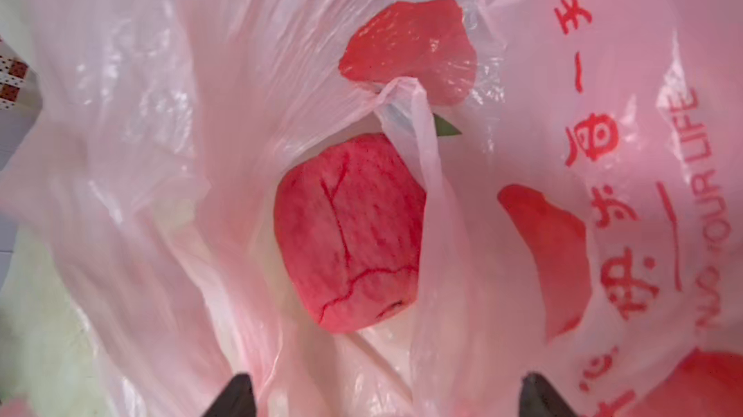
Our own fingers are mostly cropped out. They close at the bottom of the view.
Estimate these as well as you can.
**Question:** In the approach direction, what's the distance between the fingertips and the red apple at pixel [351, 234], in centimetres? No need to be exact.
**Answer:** 8 centimetres

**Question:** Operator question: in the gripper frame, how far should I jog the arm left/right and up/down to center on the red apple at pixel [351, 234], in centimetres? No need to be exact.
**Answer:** 1 centimetre left, 2 centimetres down

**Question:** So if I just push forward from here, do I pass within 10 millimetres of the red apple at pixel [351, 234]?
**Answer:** No

